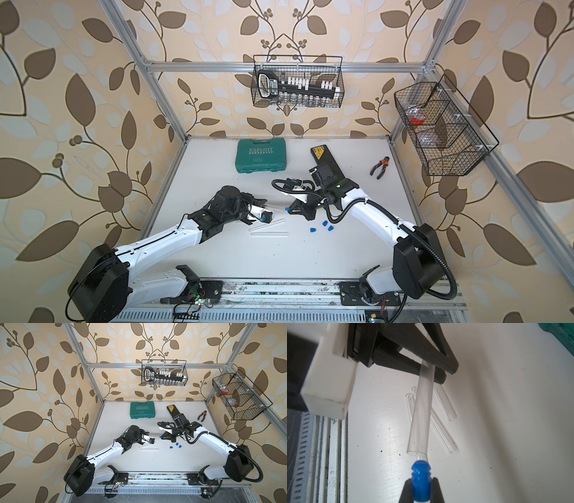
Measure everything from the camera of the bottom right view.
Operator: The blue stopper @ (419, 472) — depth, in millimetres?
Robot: 85 mm
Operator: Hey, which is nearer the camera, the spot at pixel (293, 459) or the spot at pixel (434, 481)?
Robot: The spot at pixel (434, 481)
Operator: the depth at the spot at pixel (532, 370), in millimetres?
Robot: 275 mm
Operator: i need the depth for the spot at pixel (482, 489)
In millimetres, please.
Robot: 226 mm
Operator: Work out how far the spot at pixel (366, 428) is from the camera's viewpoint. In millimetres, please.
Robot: 282 mm
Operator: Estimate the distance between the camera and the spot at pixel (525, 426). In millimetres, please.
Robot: 247 mm
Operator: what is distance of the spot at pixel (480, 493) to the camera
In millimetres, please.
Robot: 224 mm
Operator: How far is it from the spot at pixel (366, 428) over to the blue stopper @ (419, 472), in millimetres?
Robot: 238 mm
